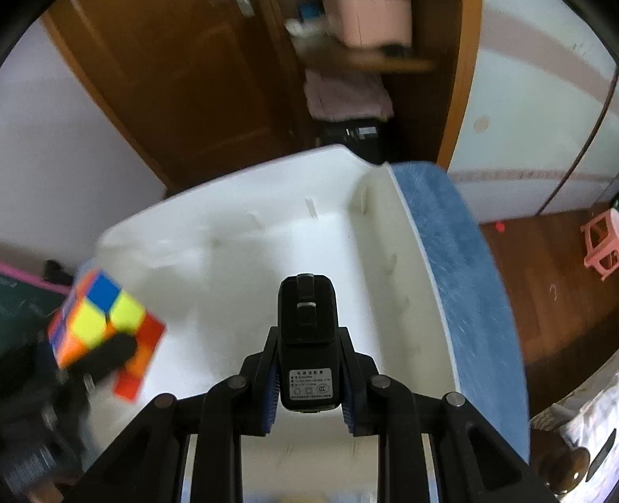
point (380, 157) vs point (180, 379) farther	point (380, 157)
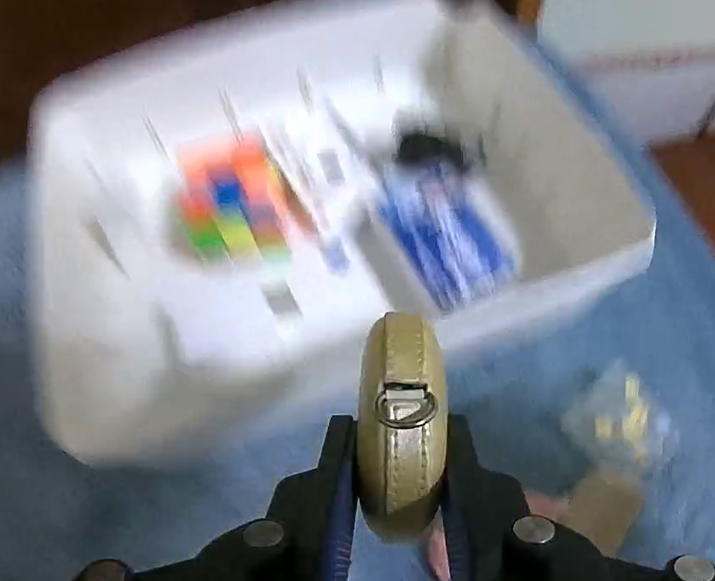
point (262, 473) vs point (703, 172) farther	point (703, 172)
